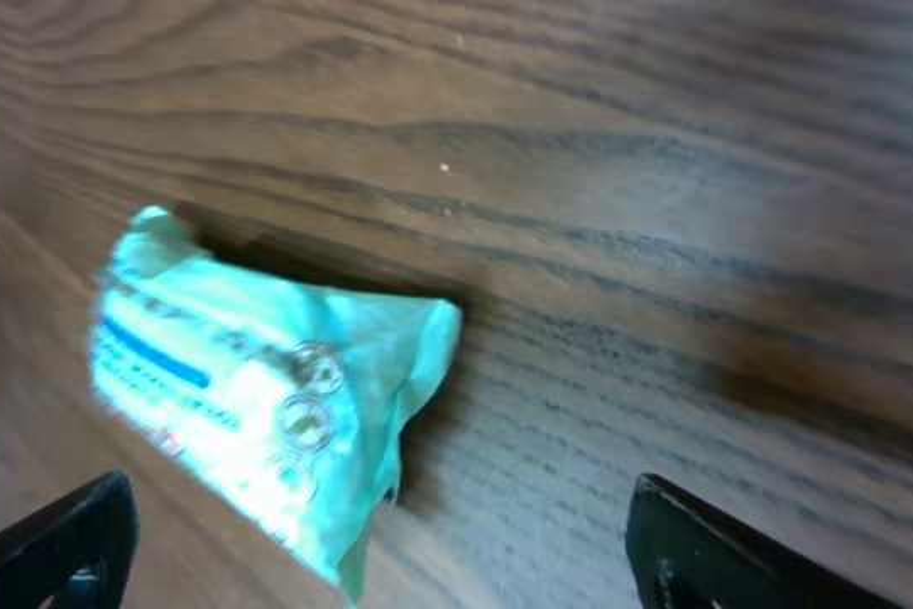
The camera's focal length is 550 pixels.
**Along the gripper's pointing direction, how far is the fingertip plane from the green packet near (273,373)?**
0.035 m or so.

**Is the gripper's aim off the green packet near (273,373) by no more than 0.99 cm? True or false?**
false

